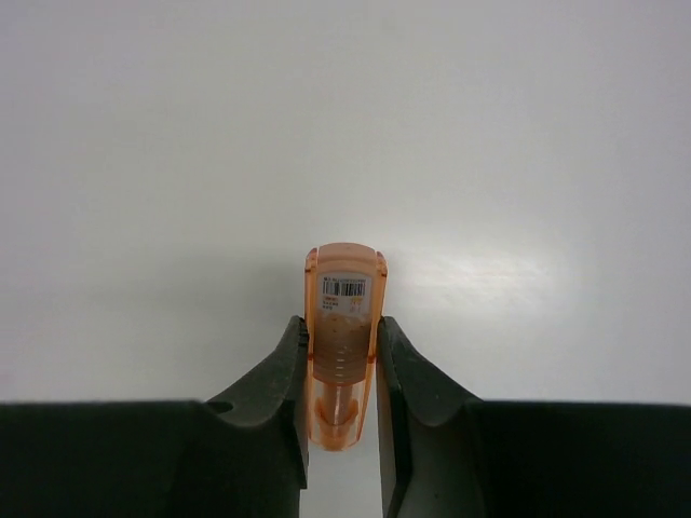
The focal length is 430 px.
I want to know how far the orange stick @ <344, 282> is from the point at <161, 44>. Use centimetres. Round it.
22 centimeters.

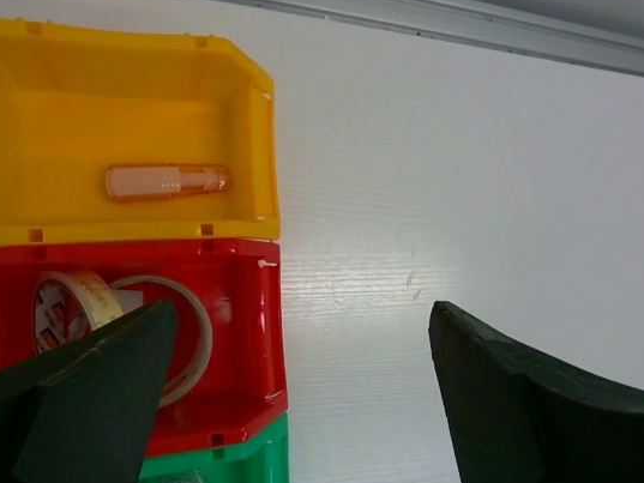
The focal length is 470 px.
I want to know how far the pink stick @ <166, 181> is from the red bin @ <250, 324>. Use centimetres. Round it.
11 centimeters.

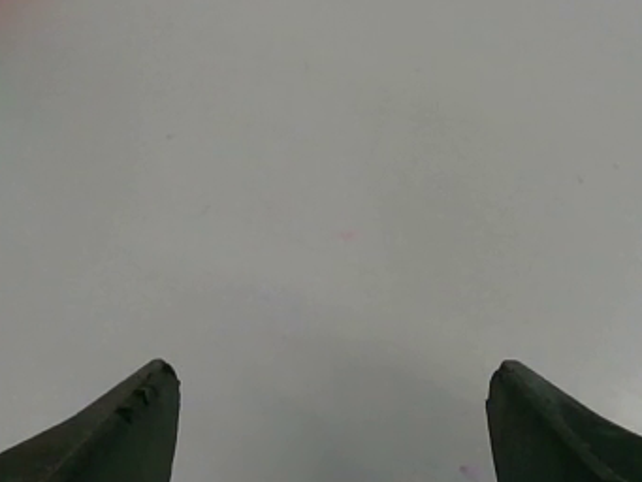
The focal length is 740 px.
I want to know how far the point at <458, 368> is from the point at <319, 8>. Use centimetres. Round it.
18 centimeters.

